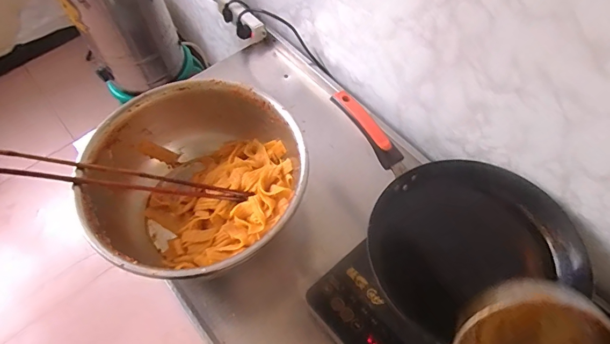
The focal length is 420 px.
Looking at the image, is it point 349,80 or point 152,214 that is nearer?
point 152,214

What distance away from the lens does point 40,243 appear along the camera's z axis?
1.659m

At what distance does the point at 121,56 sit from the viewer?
3.904 feet

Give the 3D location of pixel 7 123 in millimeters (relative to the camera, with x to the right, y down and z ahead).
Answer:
(-1444, -233, 2038)

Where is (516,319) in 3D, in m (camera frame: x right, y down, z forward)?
(0.254, 0.177, 0.504)

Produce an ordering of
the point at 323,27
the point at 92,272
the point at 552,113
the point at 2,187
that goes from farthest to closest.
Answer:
the point at 2,187 → the point at 92,272 → the point at 323,27 → the point at 552,113

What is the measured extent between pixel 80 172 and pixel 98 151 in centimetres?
6.0

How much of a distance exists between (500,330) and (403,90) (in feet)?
1.591

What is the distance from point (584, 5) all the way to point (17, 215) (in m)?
1.949

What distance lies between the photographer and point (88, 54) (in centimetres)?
207.8

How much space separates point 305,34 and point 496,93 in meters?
0.527

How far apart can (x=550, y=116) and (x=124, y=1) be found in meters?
1.117

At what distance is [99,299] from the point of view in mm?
1429

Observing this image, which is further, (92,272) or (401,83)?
(92,272)

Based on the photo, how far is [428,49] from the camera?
724mm

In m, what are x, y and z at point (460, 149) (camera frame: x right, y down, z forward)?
(0.303, -0.044, 0.817)

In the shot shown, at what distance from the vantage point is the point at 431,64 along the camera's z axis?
2.424 ft

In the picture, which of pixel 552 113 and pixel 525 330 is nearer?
pixel 525 330

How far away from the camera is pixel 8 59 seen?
6.530ft

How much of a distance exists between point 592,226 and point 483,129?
22.5 cm

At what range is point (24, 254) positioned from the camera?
5.365ft

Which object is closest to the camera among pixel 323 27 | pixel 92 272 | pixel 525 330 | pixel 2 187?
pixel 525 330

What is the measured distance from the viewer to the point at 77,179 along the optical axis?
707mm
